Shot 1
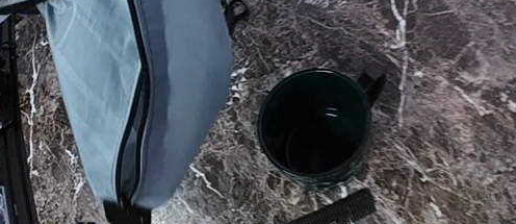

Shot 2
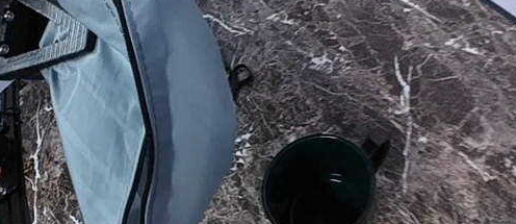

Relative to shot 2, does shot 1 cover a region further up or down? Down.
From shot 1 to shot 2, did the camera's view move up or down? Up.
